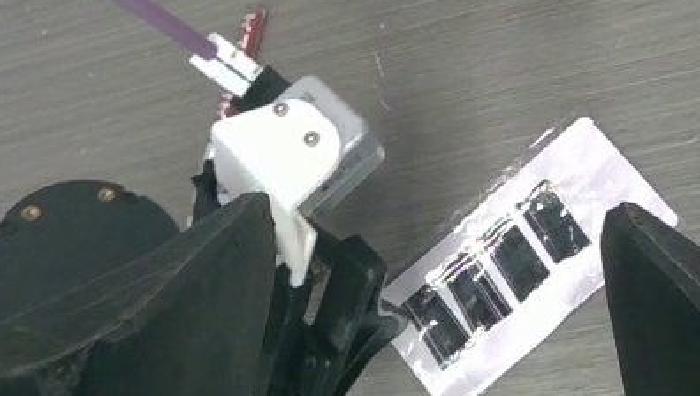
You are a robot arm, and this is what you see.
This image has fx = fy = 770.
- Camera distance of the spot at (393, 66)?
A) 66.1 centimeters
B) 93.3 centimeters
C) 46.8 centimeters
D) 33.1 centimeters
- C) 46.8 centimeters
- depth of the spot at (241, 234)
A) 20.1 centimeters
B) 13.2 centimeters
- B) 13.2 centimeters
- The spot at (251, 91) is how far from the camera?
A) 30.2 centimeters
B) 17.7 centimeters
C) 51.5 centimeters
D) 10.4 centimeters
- A) 30.2 centimeters
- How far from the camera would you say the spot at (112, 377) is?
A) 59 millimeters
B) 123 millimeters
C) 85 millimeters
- C) 85 millimeters
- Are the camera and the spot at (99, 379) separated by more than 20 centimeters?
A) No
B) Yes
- A) No
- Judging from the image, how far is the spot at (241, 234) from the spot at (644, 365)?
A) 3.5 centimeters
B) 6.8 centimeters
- B) 6.8 centimeters
